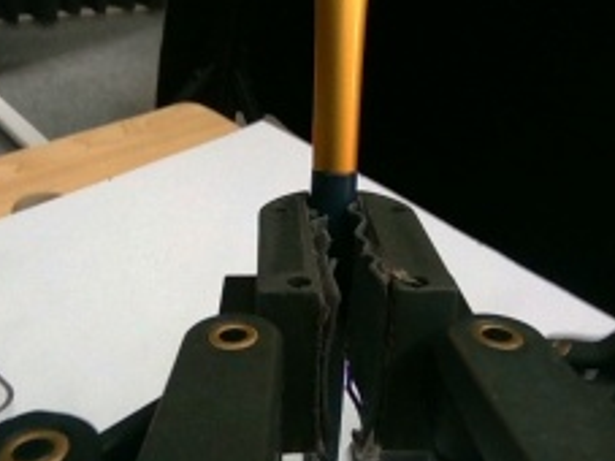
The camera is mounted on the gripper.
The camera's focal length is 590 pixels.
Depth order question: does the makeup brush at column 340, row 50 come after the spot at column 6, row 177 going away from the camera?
no
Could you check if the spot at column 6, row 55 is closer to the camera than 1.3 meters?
no
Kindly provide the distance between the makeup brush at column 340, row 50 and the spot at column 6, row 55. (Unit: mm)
About 2182 millimeters, straight-line.
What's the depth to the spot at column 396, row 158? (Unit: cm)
Close to 130.4 centimeters.
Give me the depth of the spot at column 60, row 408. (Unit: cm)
That's 30.0 centimeters.
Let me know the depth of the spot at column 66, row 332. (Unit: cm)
Roughly 33.8 centimeters.
